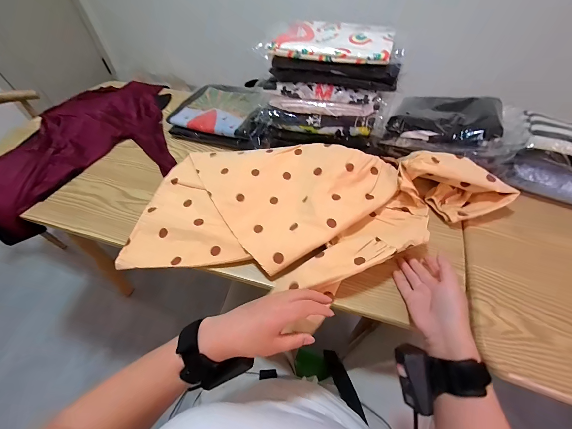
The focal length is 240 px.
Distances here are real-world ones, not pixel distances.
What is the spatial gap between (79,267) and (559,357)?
1.90 m

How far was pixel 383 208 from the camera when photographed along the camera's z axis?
1.618ft

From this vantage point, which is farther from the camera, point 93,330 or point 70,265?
point 70,265

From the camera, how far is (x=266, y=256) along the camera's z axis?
1.408ft

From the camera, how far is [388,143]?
0.57 m

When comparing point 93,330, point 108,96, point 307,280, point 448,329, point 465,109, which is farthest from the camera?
point 93,330

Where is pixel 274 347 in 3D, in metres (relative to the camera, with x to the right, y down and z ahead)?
(-0.014, 0.155, 0.283)

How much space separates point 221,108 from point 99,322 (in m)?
1.06

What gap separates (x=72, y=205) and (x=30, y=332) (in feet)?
2.95

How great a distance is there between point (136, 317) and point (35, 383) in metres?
0.39

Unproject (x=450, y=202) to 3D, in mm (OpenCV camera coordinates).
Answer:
(338, -24, 499)

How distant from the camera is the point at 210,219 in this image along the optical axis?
487 mm

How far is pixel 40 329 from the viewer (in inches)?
39.60

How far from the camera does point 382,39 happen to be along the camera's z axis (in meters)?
0.47

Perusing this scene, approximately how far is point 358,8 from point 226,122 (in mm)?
1062

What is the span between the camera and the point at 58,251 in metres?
1.34

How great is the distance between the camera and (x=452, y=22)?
42.44 inches

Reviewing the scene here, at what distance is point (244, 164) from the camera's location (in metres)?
0.55

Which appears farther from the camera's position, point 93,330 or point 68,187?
point 93,330

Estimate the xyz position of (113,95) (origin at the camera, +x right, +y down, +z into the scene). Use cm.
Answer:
(-56.8, -39.4, 80.1)

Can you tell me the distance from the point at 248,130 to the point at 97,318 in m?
1.09

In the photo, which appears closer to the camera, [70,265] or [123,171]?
[123,171]

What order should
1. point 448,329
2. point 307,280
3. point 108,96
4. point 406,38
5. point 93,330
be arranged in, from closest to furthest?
point 448,329 → point 307,280 → point 108,96 → point 93,330 → point 406,38
